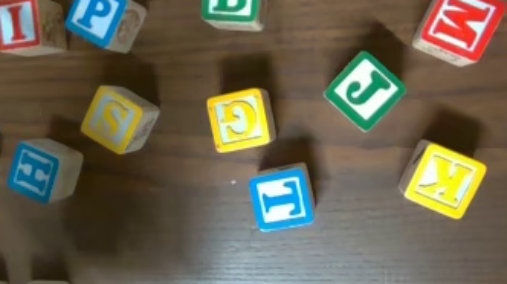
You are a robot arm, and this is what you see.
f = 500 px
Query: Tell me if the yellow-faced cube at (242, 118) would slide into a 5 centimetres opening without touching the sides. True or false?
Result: True
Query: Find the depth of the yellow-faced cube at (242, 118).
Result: I'd say 26.5 centimetres.
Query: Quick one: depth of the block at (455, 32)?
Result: 23.5 centimetres, roughly.
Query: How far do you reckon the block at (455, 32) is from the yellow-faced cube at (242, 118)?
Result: 11.2 centimetres
